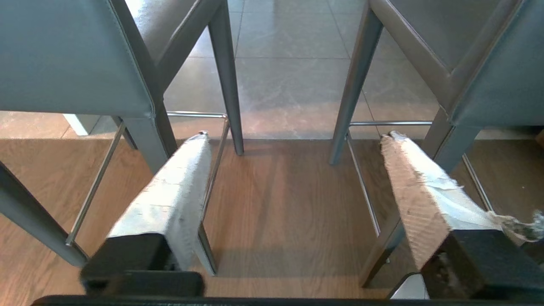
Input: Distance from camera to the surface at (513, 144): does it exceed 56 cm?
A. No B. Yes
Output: B
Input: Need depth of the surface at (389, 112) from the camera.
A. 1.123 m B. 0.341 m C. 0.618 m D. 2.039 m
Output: A
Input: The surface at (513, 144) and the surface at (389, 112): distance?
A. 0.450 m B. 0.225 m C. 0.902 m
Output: A
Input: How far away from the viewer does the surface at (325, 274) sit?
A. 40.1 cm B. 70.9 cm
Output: B
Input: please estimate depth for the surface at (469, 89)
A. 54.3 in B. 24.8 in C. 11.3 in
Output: C
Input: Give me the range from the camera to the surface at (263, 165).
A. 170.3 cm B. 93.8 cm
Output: B
